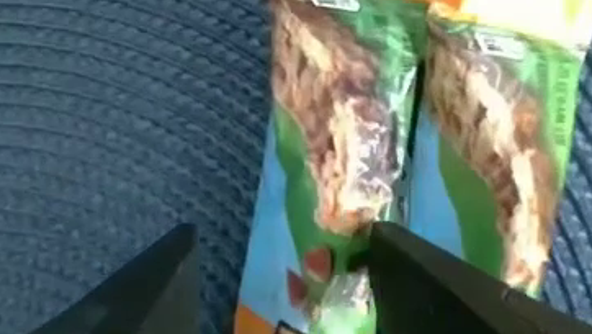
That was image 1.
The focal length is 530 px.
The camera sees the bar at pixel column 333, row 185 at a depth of 107 mm.
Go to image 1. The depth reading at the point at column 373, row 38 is 105 mm.
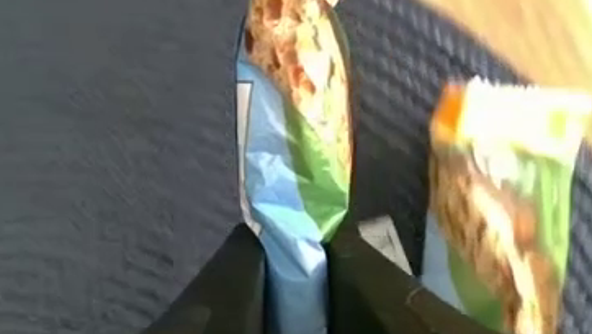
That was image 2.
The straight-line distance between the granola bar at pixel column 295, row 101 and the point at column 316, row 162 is 10 mm.
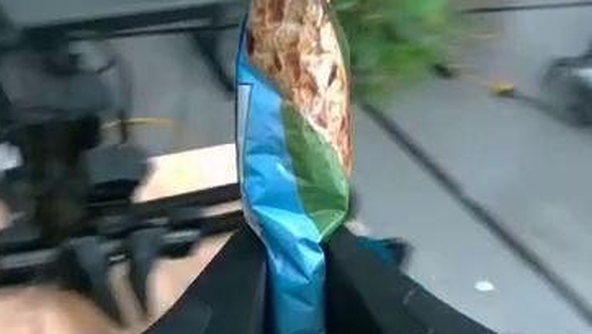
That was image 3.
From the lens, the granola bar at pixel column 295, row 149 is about 87 mm away.
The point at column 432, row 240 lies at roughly 2134 mm from the camera.
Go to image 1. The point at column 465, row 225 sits 109 mm from the camera.
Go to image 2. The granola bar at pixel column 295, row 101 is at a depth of 82 mm.
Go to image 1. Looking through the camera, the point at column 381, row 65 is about 106 mm away.
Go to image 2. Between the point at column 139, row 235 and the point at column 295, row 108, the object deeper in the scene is the point at column 139, row 235.
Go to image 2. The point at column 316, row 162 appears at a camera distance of 84 mm.
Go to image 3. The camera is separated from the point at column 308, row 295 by 87 mm.
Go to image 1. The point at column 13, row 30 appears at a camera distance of 120 mm.
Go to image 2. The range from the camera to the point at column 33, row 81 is 136 mm.
